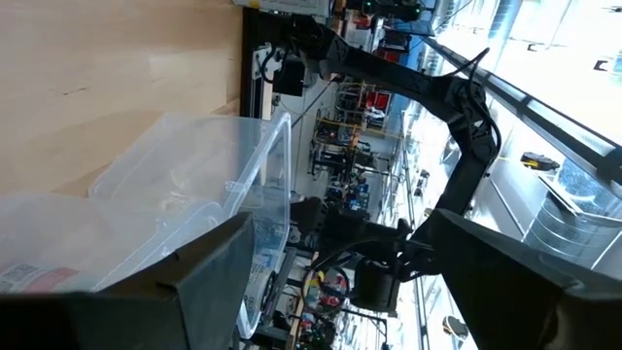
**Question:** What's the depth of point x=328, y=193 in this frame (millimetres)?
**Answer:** about 5107 mm

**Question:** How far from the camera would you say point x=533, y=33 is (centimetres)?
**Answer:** about 372.3 cm

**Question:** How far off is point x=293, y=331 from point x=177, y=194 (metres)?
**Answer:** about 3.123 m

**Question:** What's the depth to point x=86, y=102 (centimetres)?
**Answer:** about 27.0 cm

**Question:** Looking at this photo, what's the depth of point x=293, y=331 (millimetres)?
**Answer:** about 3019 mm

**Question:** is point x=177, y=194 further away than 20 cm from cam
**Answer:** yes

